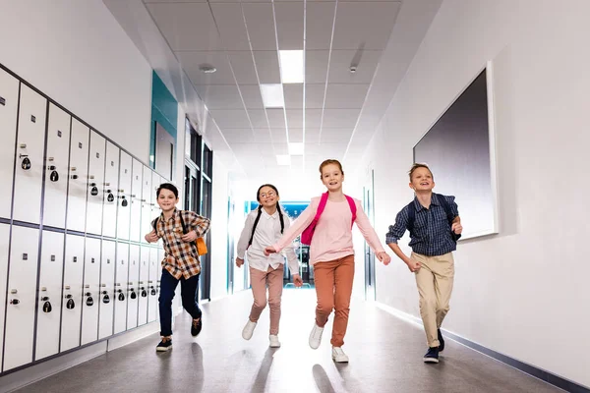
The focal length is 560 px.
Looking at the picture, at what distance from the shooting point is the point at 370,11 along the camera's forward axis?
5.15 m

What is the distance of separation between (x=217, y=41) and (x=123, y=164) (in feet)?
6.23

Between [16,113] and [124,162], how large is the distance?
190 cm

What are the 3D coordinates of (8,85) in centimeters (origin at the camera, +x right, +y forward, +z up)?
(-137, 270, 53)

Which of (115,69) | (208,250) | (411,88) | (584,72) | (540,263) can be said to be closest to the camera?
(584,72)

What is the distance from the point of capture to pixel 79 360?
3.75 m

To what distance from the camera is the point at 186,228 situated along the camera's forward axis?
4277 mm

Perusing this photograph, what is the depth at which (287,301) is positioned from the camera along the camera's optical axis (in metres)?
10.6

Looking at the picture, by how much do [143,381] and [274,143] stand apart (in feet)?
26.9

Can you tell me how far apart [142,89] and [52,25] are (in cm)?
216

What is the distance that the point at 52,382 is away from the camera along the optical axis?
9.91ft

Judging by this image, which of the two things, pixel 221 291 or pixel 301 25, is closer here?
pixel 301 25

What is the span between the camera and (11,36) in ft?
10.5

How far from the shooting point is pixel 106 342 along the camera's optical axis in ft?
14.2

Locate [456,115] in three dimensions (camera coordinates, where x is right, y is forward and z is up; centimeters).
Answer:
(130, 454, 65)

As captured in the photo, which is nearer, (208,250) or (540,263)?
(540,263)

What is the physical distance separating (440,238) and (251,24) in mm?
2980

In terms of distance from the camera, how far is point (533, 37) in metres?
3.12

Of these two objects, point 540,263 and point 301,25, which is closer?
point 540,263

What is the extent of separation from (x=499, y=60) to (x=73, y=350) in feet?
10.8

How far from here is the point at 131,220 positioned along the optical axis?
15.8 ft

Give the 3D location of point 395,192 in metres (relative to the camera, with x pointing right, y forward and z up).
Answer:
(1.38, 7.72, 0.06)

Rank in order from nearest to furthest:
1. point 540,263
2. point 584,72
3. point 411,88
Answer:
1. point 584,72
2. point 540,263
3. point 411,88
